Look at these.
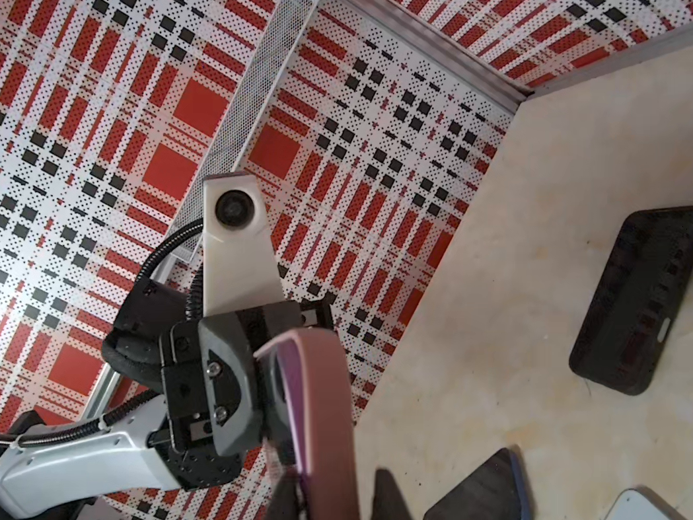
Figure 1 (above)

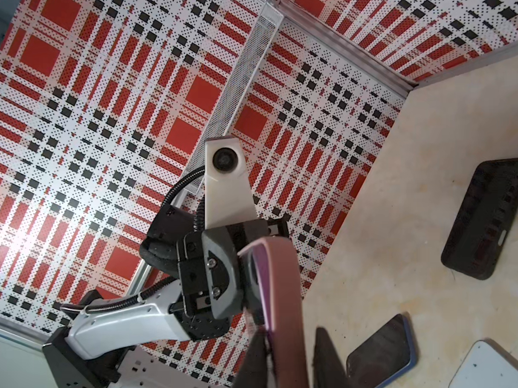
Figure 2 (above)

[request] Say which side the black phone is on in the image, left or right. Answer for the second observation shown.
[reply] Right
